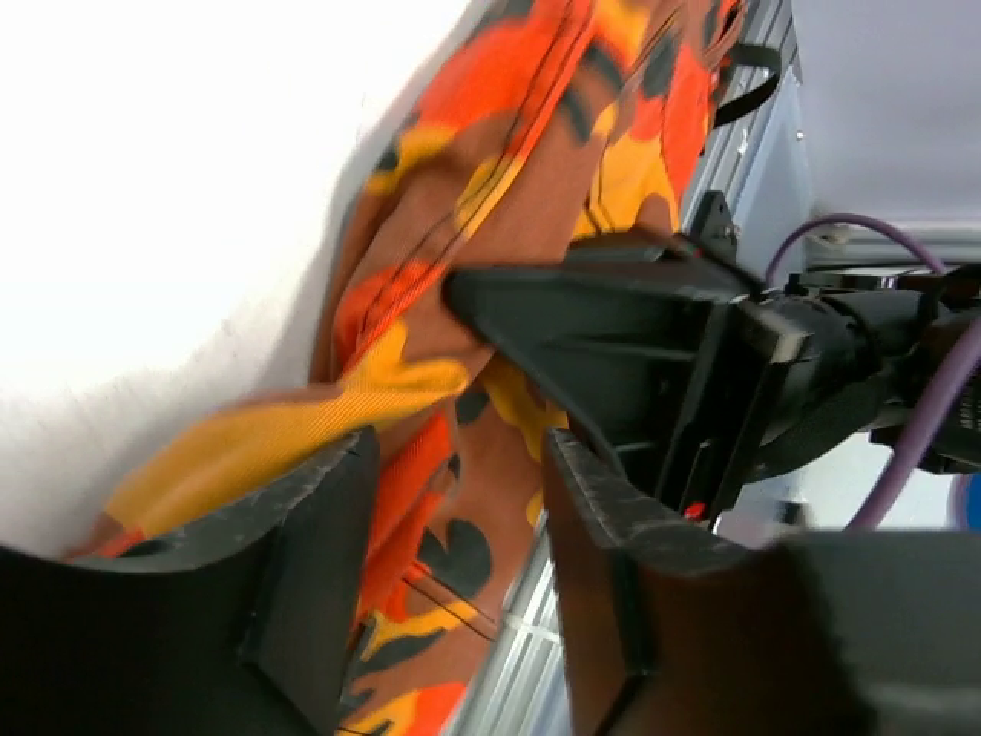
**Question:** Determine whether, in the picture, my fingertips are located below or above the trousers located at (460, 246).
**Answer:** Below

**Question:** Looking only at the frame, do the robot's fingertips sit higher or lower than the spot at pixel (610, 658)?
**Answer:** Higher

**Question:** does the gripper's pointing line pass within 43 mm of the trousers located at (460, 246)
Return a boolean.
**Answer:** True

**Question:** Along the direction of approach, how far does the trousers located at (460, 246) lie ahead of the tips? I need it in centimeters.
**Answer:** 5.3

